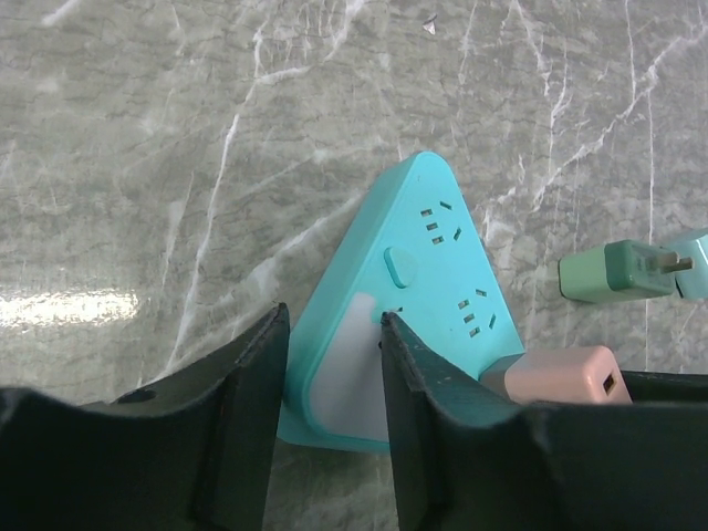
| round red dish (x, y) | not in the image |
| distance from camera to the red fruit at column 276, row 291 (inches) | not in this picture |
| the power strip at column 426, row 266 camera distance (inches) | 6.9 |
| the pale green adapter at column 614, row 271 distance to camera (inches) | 9.0 |
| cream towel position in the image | can't see any cream towel |
